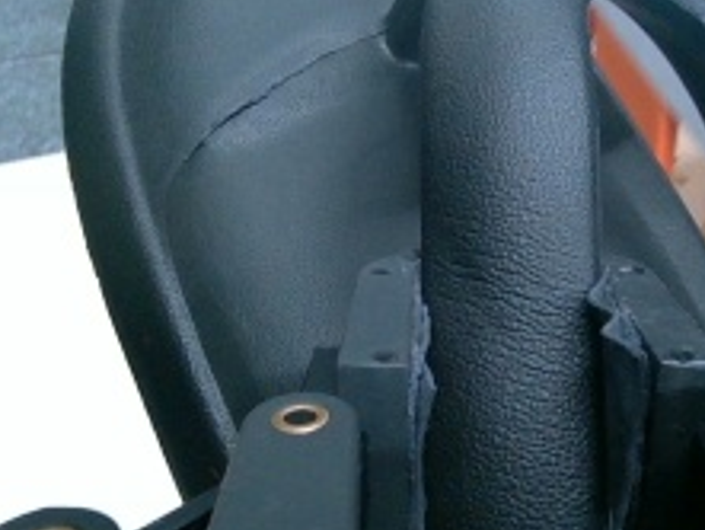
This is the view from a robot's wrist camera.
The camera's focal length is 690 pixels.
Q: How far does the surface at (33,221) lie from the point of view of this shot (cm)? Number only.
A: 32.2
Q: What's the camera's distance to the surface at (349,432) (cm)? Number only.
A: 7.1
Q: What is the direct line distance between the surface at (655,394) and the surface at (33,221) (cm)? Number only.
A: 30.4
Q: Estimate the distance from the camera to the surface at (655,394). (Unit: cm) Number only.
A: 7.4
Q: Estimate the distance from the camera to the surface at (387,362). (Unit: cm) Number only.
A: 7.8
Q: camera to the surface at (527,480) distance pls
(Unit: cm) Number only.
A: 8.4
